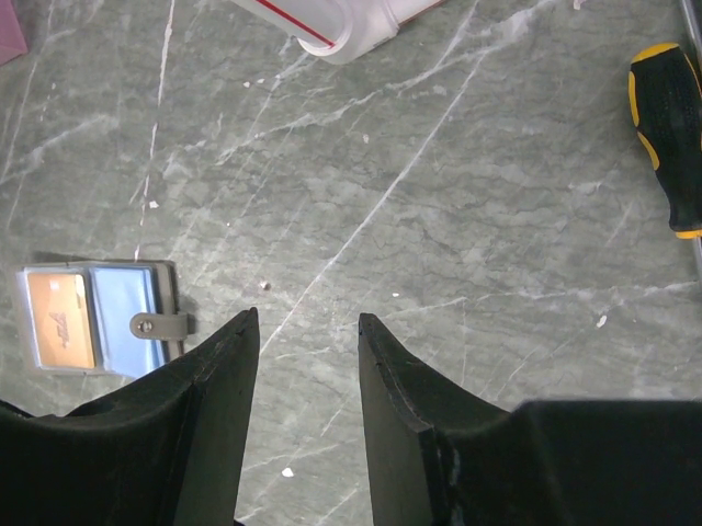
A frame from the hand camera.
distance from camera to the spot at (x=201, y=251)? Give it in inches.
14.4
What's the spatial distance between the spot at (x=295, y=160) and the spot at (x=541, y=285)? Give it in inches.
7.2
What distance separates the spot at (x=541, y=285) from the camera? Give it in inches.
12.1
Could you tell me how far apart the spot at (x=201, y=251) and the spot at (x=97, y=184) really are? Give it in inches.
4.2
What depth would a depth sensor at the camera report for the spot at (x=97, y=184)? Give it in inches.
14.9
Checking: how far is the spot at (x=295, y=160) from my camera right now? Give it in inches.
13.0
